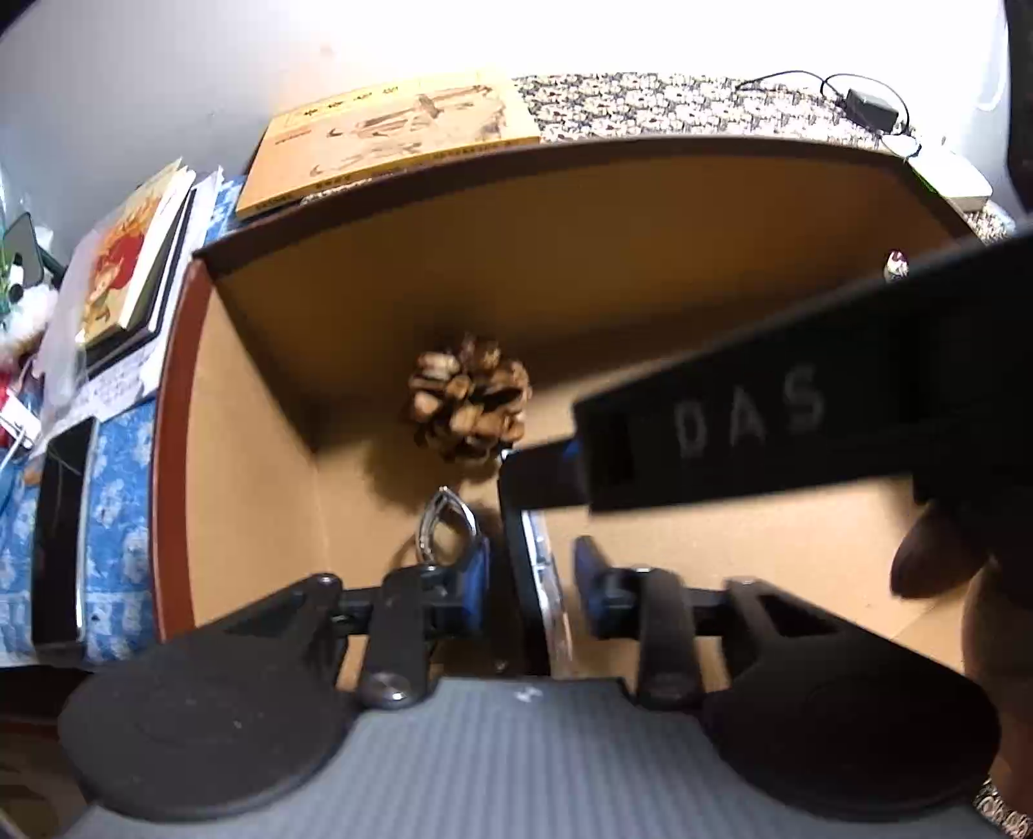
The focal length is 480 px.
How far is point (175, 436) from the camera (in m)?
0.098
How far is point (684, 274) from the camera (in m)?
0.210
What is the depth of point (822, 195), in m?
0.183
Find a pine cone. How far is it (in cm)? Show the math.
Position in the image: (471, 394)
Endpoints: (456, 461), (479, 339)
Span in the image = sqrt((479 - 456)**2 + (461 - 339)**2) = 124 px
Actual span ~ 5.0 cm
Distance = focal length * actual span / span in the image = 480 * 5.0 / 124 = 19.4 cm
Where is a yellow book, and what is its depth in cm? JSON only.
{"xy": [378, 129], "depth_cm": 33.4}
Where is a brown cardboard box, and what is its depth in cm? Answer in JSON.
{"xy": [600, 260], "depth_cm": 18.7}
